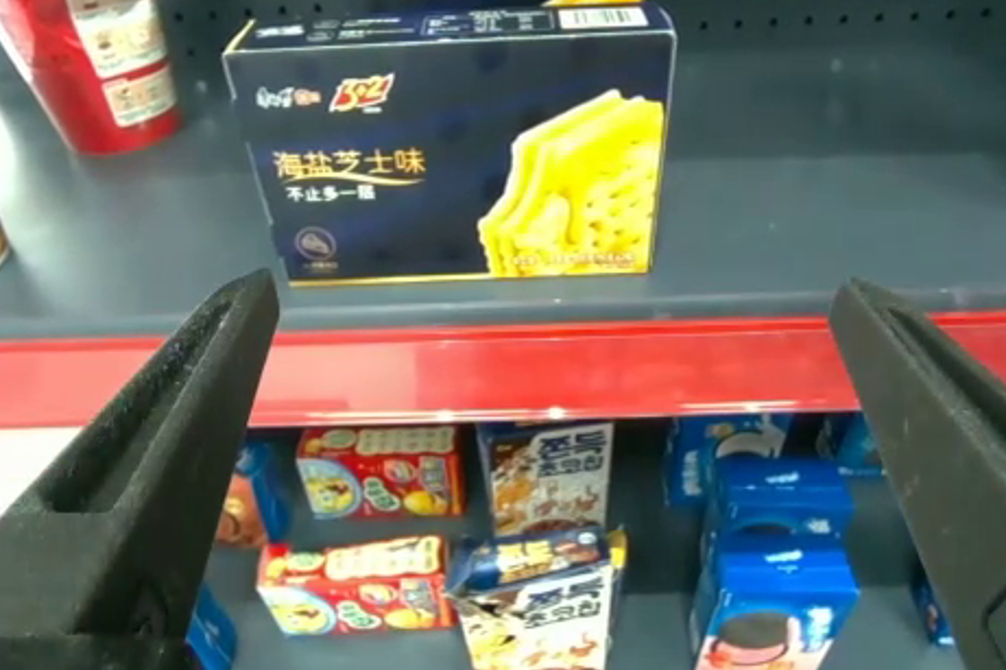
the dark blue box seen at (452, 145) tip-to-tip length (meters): 0.157
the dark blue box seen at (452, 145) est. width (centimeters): 10.4
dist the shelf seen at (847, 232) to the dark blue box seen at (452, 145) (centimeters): 18.9
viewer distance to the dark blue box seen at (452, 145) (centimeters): 27.0
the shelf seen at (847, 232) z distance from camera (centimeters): 33.0
